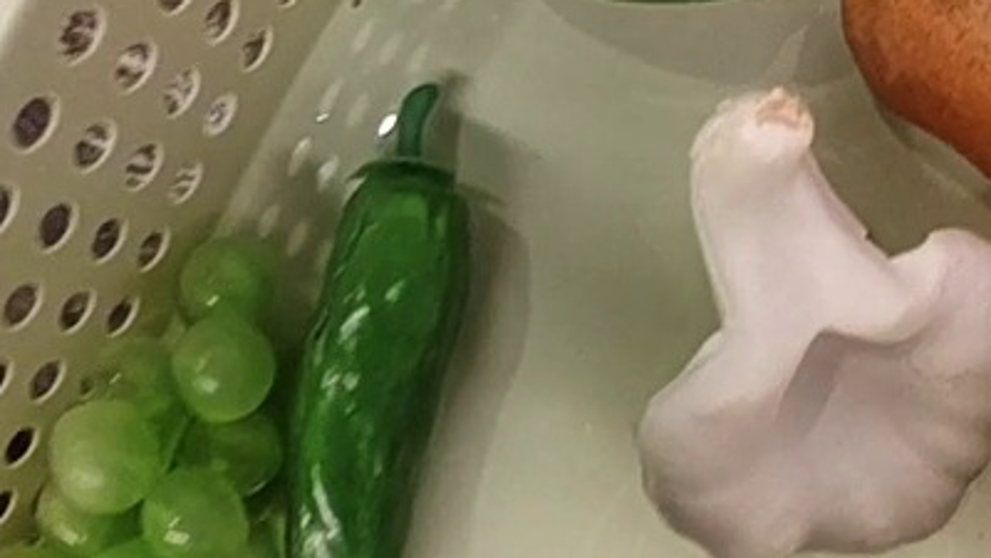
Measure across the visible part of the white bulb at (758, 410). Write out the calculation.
Real span ≈ 5.8 cm
Endpoints: (672, 524), (881, 249)
Span in pixels = √((881 - 672)² + (524 - 249)²) = 345 px
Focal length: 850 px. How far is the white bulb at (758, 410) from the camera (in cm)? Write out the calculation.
Distance from the camera = focal length × real span / span in pixels = 850 × 5.8 / 345 = 14.3 cm
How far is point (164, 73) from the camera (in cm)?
13.2
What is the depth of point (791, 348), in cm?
12.9
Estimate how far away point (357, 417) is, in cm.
14.1
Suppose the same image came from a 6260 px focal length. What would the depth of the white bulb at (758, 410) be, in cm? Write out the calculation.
Distance from the camera = focal length × real span / span in pixels = 6260 × 5.8 / 345 = 105.2 cm
